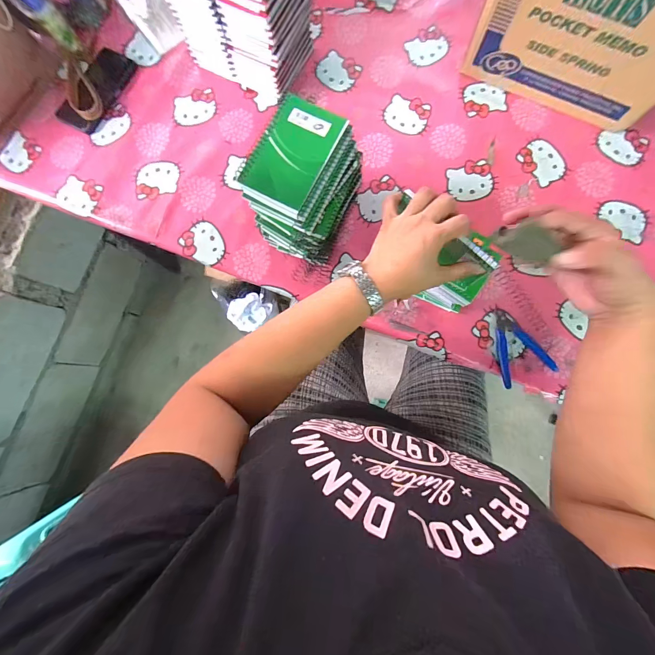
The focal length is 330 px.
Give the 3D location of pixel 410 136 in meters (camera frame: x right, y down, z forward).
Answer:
(0.148, -0.340, 0.579)

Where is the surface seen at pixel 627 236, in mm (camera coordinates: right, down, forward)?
(496, -151, 537)

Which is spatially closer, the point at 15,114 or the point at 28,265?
the point at 15,114

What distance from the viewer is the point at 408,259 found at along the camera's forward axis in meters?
0.338

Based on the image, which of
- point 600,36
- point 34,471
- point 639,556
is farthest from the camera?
point 34,471

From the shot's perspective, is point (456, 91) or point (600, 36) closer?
point (600, 36)

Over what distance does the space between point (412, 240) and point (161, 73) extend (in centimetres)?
61.5

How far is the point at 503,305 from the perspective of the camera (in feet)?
1.720

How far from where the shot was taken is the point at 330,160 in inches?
15.29

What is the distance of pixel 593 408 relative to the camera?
337 mm

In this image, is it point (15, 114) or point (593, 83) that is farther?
point (15, 114)

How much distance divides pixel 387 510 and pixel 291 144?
0.391 meters

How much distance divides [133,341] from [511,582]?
1342mm

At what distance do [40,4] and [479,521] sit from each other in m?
0.963

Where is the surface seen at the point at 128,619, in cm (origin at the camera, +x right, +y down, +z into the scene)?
(-7.9, 11.6, 12.9)

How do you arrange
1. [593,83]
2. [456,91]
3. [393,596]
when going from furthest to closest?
[456,91] > [593,83] > [393,596]

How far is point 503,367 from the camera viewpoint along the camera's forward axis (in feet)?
1.641

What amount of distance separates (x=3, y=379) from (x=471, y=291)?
1.124m

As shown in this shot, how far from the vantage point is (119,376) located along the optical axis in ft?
3.949

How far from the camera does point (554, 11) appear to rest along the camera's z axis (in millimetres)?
451

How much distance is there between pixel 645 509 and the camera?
0.960ft

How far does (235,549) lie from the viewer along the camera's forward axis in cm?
17.2

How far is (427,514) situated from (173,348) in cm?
132.8
